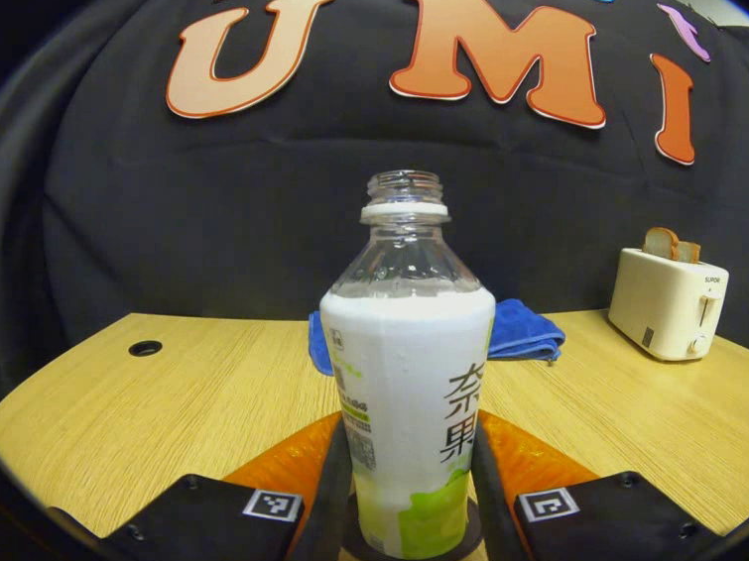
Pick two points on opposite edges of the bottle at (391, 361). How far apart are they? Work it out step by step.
Actual size ≈ 4.8 cm
Opposite edges: (329, 353), (482, 374)
Apparent size = √((482 - 329)² + (374 - 353)²) = 154 px
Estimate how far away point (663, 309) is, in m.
0.37
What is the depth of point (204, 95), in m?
0.35
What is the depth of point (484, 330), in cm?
9.1
